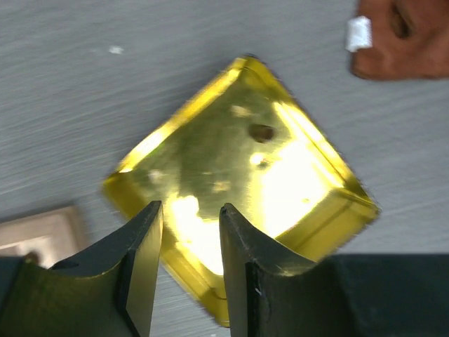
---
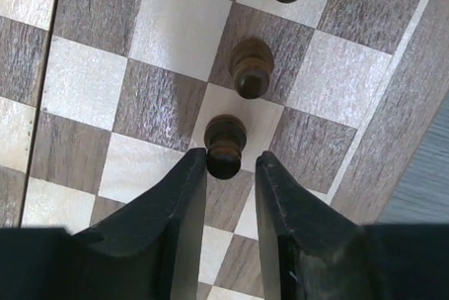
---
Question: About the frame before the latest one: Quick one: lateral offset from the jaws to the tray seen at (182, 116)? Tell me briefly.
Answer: Close to 0.8 cm left.

